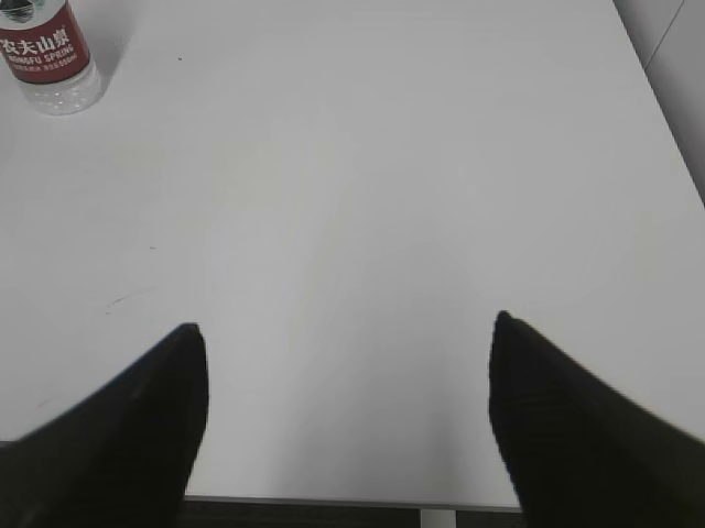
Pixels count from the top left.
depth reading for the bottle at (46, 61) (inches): 15.7
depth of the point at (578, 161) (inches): 17.3
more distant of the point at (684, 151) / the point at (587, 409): point at (684, 151)
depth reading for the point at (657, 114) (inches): 18.9
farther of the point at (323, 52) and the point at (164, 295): point at (323, 52)
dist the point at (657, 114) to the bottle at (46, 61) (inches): 19.6
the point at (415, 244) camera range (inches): 15.1
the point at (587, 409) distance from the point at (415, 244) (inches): 11.9
